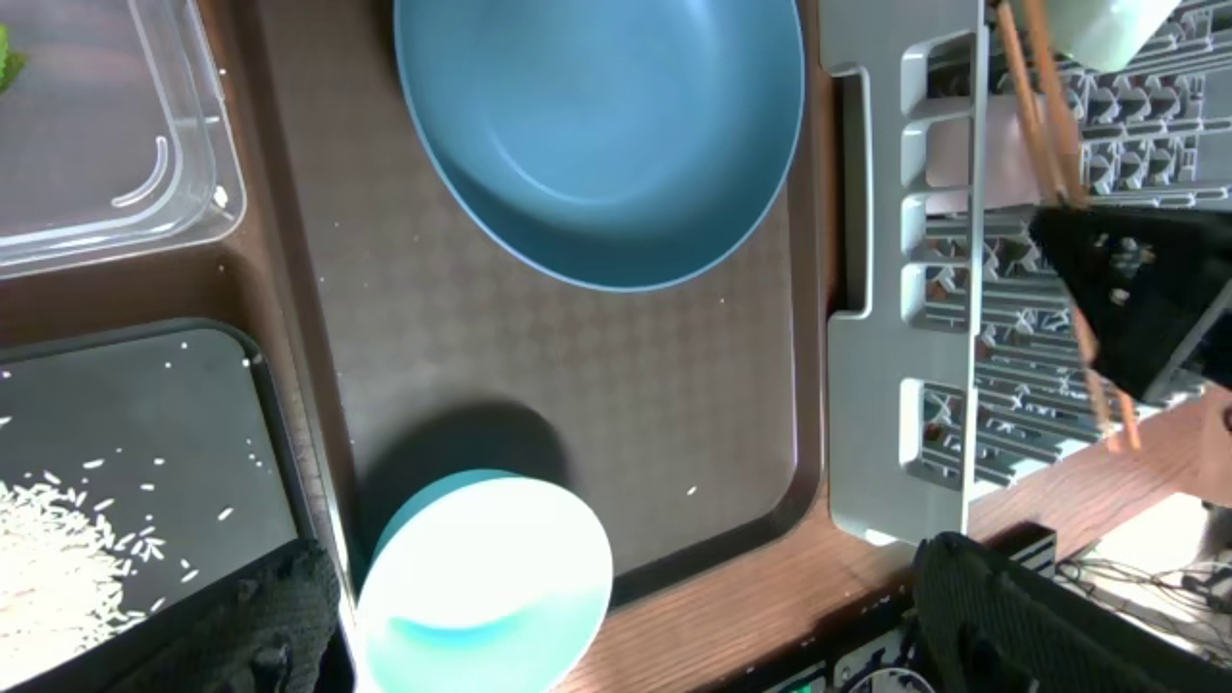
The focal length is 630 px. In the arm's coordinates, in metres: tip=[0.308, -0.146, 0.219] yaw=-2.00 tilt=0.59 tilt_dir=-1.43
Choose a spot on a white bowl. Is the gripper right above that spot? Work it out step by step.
White bowl: at (484, 586)
Going straight down, the gripper lands at: (379, 352)
Gap right in the picture ≈ 0.047 m
Gap up in the picture ≈ -0.130 m
Picture right, in the arm's axes = (cos(yaw), sin(yaw)) = (cos(-2.00), sin(-2.00)) = (-0.416, -0.909)
Picture up, in the arm's axes = (-sin(yaw), cos(yaw)) = (0.909, -0.416)
Move = gap right × picture right + gap up × picture up = 0.047 × (-0.416, -0.909) + (-0.130) × (0.909, -0.416) = (-0.138, 0.011) m
Goal = tip + move = (0.308, -0.146) + (-0.138, 0.011) = (0.170, -0.135) m
Distance to move = √((-0.138)² + 0.011²) = 0.138 m
Lined up (within 0.02 m)? 0.138 ≥ 0.02, so no
